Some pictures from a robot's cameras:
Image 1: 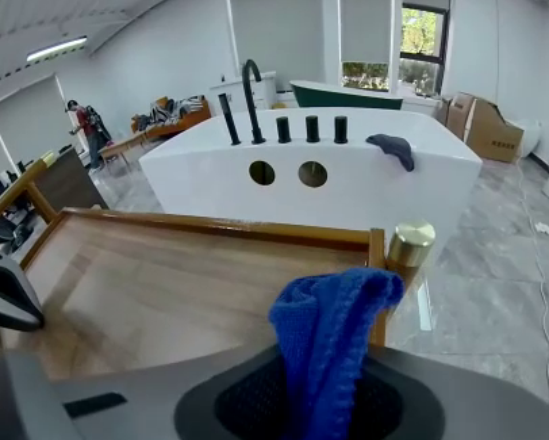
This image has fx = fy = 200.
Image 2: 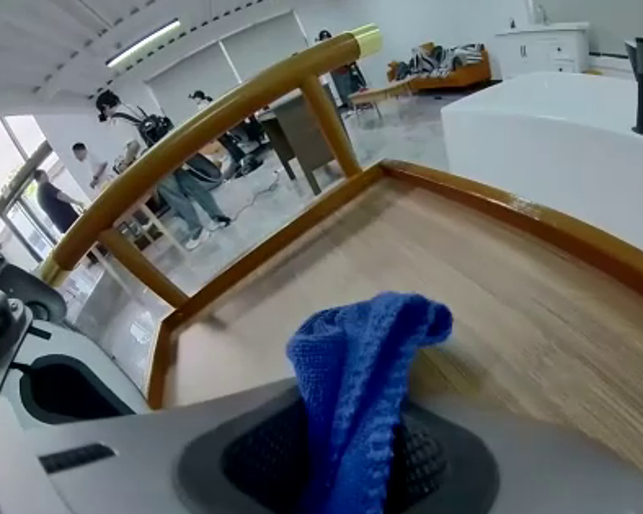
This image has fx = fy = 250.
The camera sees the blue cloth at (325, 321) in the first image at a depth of 71 millimetres.
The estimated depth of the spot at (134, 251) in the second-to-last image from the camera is 225 millimetres.
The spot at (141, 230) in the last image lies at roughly 3097 millimetres from the camera.
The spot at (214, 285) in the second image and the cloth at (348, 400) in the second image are 200 millimetres apart.
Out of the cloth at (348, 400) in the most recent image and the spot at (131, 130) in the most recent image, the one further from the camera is the spot at (131, 130) in the most recent image.
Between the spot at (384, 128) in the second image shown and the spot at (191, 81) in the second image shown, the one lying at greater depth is the spot at (191, 81) in the second image shown.
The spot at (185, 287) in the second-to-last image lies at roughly 169 millimetres from the camera.
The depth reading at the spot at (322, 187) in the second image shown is 2080 millimetres.
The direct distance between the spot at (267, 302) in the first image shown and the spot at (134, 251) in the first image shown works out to 182 millimetres.
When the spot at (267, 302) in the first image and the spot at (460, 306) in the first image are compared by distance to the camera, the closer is the spot at (267, 302) in the first image.
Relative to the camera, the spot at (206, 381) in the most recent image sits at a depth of 161 millimetres.
